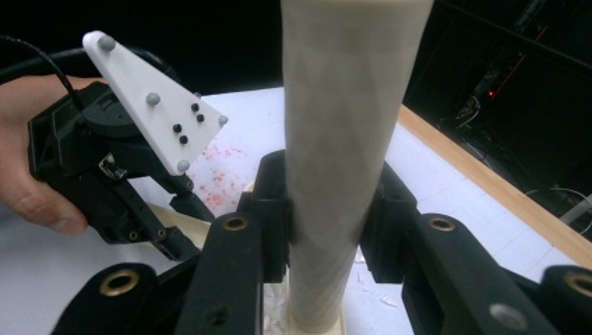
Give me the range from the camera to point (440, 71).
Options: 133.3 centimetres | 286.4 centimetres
133.3 centimetres

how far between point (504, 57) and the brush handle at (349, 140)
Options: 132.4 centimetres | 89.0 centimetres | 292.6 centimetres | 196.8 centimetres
196.8 centimetres

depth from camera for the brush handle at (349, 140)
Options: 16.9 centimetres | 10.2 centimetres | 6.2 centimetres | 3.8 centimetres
6.2 centimetres

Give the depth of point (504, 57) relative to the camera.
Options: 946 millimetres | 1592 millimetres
1592 millimetres

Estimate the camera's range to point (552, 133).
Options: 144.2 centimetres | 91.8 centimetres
144.2 centimetres

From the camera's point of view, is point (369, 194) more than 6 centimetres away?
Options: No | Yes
Yes

